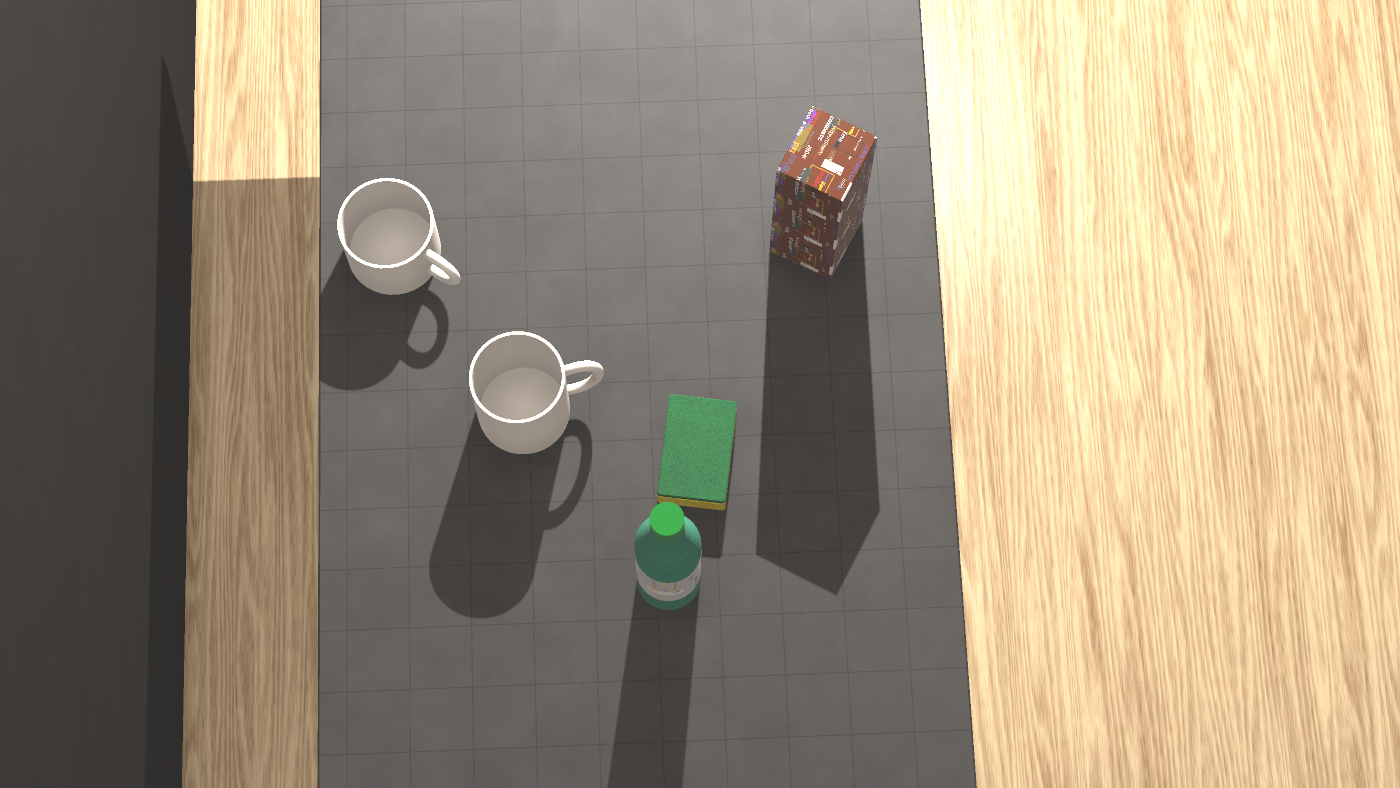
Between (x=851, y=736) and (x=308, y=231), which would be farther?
(x=308, y=231)

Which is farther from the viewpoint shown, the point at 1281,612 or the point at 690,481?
the point at 1281,612

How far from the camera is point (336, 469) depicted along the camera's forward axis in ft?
8.061

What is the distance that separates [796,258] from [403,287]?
0.383 metres

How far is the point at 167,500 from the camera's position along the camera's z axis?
2.993 metres

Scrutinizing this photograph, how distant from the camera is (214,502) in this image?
3.116m

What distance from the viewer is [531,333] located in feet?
7.831

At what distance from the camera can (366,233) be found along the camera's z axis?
2.523 meters

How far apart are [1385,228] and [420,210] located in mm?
1342

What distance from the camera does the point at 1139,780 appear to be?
302.3cm

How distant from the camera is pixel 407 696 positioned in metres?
2.393

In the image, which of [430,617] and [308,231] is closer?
[430,617]

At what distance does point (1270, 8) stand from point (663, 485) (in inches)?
51.86

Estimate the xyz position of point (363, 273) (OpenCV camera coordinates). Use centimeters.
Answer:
(-32.3, -11.6, 246.9)

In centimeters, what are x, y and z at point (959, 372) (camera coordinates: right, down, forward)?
(32.0, -2.6, 317.0)

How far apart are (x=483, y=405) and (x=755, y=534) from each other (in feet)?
0.951

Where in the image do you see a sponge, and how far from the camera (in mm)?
[697,452], 2430 mm

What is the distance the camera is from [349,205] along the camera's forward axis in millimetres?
2467
